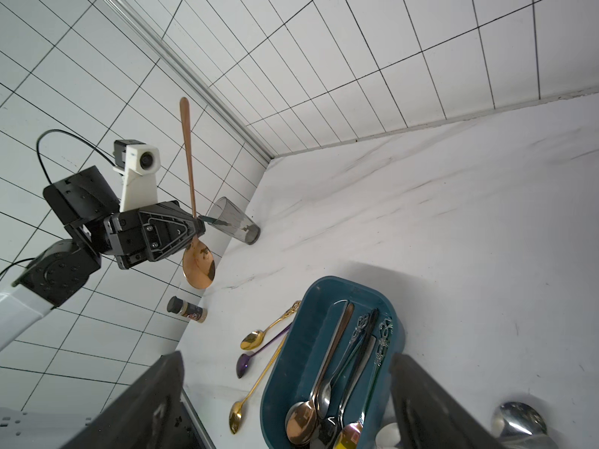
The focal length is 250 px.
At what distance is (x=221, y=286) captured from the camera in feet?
2.412

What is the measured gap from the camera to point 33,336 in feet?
1.789

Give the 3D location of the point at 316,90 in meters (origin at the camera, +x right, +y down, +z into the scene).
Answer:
(0.038, -0.299, 0.605)

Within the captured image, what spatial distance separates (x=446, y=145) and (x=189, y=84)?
0.720 m

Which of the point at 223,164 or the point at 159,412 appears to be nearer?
the point at 159,412

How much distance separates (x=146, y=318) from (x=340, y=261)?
1.984 feet

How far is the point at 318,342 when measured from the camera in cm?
44.3

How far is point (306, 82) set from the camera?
59.5 cm

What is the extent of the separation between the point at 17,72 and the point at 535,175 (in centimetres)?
98.3

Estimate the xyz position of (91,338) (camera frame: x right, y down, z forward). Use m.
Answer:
(-0.547, 0.278, 0.624)

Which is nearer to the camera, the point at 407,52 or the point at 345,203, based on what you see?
the point at 407,52

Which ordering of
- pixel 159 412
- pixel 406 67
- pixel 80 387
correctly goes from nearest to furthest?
pixel 159 412
pixel 406 67
pixel 80 387

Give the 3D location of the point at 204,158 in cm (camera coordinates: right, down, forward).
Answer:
(-31.3, -20.1, 80.8)

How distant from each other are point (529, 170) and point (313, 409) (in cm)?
45.0

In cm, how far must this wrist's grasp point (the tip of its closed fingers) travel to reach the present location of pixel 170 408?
4.1

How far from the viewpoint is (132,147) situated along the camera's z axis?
0.922 ft

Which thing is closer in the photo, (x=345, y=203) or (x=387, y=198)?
(x=387, y=198)

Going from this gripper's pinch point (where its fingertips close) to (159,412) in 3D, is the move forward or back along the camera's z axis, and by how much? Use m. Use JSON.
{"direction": "back", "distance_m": 0.020}

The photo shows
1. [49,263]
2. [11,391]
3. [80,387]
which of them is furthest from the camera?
[80,387]

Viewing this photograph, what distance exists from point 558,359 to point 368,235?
11.01 inches

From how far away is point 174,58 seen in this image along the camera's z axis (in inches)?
27.69

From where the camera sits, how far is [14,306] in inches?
10.43

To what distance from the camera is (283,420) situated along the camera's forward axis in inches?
15.63

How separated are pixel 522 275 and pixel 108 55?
37.09 inches

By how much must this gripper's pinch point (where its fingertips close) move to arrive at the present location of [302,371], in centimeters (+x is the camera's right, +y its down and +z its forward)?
(0.9, 18.4, 33.6)

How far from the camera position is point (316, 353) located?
0.436 m

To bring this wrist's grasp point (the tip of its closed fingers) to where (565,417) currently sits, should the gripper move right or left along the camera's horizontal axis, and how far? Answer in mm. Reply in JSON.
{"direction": "right", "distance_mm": 256}
